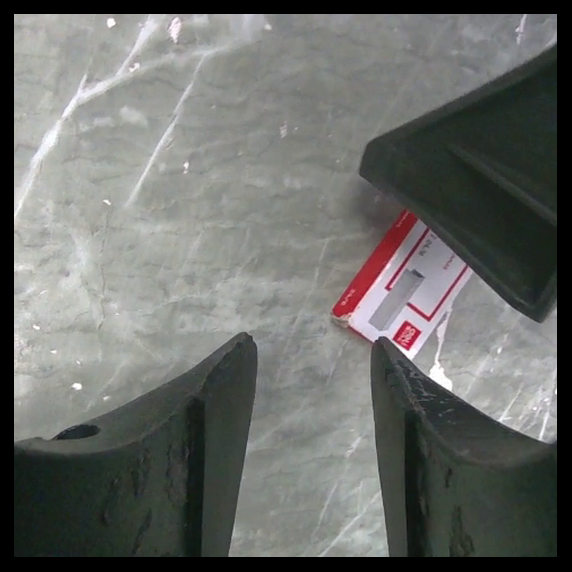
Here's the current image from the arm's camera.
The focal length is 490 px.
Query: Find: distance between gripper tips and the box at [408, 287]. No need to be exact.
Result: Roughly 0.07 m.
